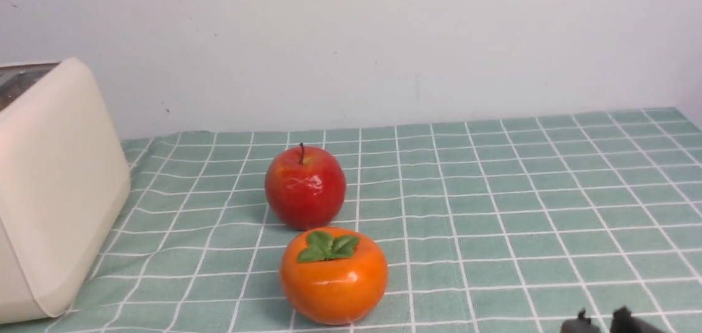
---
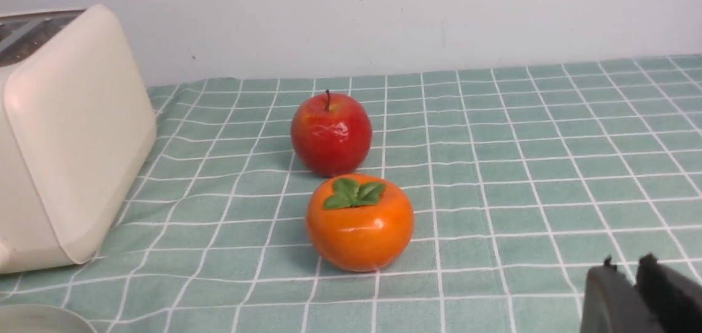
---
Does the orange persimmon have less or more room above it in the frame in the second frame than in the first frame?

less

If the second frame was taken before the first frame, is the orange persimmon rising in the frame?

no

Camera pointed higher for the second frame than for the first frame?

no

